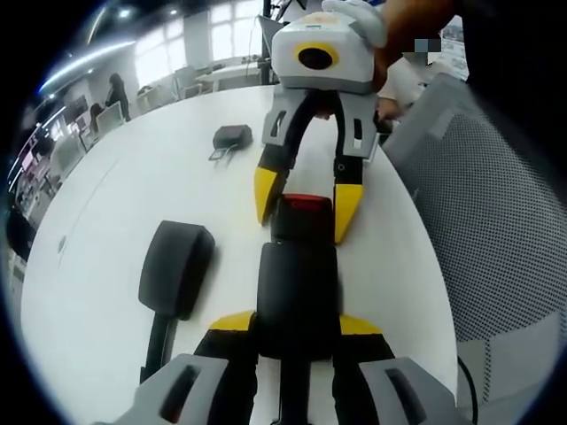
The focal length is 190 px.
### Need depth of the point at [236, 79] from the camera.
175.8cm

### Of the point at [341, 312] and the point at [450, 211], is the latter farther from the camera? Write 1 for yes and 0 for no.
1

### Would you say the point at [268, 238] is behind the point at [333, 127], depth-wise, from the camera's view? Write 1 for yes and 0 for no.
0

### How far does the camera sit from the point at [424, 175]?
20.0cm

